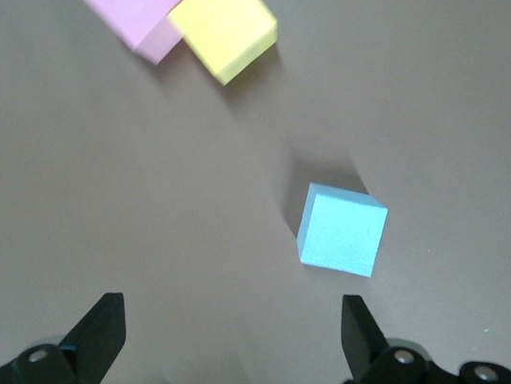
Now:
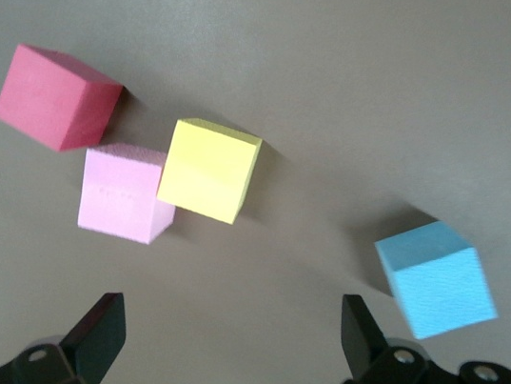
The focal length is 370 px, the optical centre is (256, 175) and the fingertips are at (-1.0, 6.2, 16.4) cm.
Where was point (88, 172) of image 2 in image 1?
out of view
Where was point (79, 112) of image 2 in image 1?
out of view
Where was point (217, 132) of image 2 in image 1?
out of view
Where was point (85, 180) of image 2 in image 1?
out of view
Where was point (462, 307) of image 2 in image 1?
[350, 254]
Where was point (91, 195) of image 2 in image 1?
out of view
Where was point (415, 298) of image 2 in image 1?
[319, 226]
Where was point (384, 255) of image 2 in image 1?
[312, 195]
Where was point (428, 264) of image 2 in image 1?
[347, 204]
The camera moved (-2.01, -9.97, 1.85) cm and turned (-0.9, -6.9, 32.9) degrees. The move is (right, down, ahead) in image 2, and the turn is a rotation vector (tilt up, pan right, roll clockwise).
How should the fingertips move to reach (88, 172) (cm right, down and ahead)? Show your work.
Match in image 1: out of view, so can't triangulate
Estimated depth ≈ 28.2 cm
Right of the camera = (x − centre x) × depth ÷ focal length = (88 − 256) × 28.2 ÷ 370 = -12.8 cm
Down from the camera = (y − centre y) × depth ÷ focal length = (172 − 175) × 28.2 ÷ 370 = -0.2 cm
From the fingertips = (right, down, depth) − fingertips = (-12.8, -0.2, 28.2) − (-1.0, 6.2, 16.4) = (-11.8, -6.4, 11.8) cm
Would closing now pinch that exact spot? no
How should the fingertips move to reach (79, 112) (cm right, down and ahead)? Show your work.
Match in image 1: out of view, so can't triangulate
Estimated depth ≈ 28.1 cm
Right of the camera = (x − centre x) × depth ÷ focal length = (79 − 256) × 28.1 ÷ 370 = -13.4 cm
Down from the camera = (y − centre y) × depth ÷ focal length = (112 − 175) × 28.1 ÷ 370 = -4.8 cm
From the fingertips = (right, down, depth) − fingertips = (-13.4, -4.8, 28.1) − (-1.0, 6.2, 16.4) = (-12.4, -11.0, 11.7) cm
Would closing now pinch that exact spot? no
